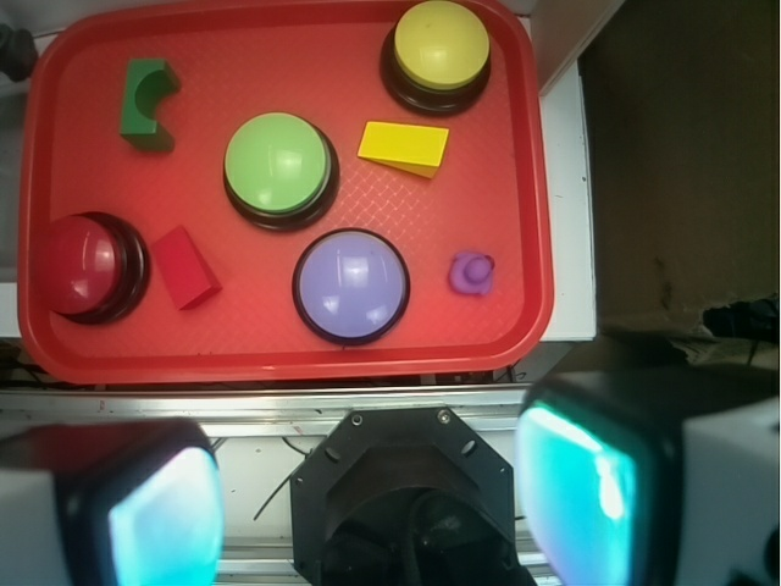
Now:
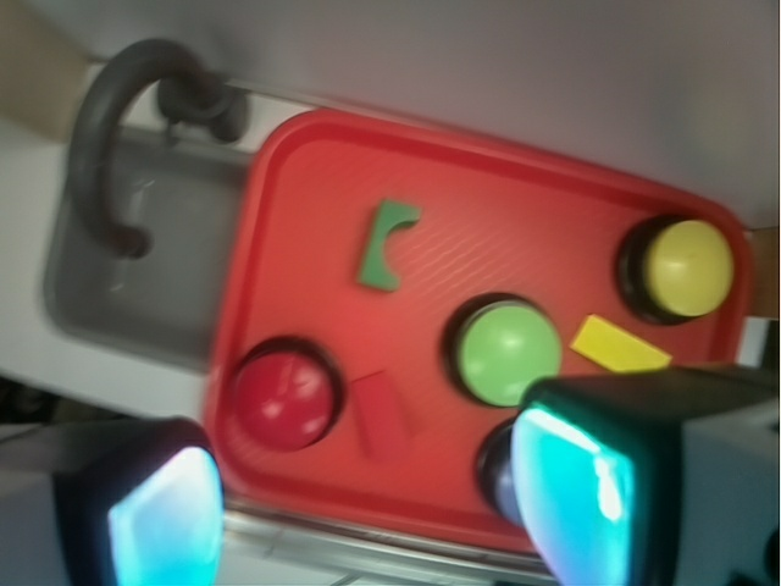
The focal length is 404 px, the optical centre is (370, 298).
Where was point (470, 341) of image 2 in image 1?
[228, 153]
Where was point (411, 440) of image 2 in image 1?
[224, 289]
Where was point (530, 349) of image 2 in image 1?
[289, 147]
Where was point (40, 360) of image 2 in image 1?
out of view
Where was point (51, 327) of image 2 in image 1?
out of view
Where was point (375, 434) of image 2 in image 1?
[177, 283]
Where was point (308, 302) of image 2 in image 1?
[100, 182]
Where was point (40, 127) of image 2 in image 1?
out of view
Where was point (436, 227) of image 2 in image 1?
[203, 85]
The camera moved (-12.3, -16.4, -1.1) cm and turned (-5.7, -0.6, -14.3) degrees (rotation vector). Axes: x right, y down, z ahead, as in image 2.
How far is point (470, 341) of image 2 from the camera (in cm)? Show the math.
In image 1: (228, 153)
Lens distortion: small
With the camera's turn undone = (228, 153) rotated by (5.7, 0.6, 14.3) degrees = (273, 75)
Parallax in y = 75 - 341 = -266 px
Pixels from centre = 75 - 298 = -223 px
Depth = (focal length · move down - pixels from centre · move ahead) / parallax = (404 · (-16.4) - (-223) · (-1.1)) / (-266) = (-6625.6 - 245.3) / (-266) = -6870.9 / (-266) = 25.8 cm
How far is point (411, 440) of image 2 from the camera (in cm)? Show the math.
In image 1: (224, 289)
Lens distortion: small
With the camera's turn undone = (224, 289) rotated by (5.7, 0.6, 14.3) degrees = (239, 213)
Parallax in y = 213 - 440 = -227 px
Pixels from centre = 213 - 298 = -85 px
Depth = (focal length · move down - pixels from centre · move ahead) / parallax = (404 · (-16.4) - (-85) · (-1.1)) / (-227) = (-6625.6 - 93.5) / (-227) = -6719.1 / (-227) = 29.6 cm
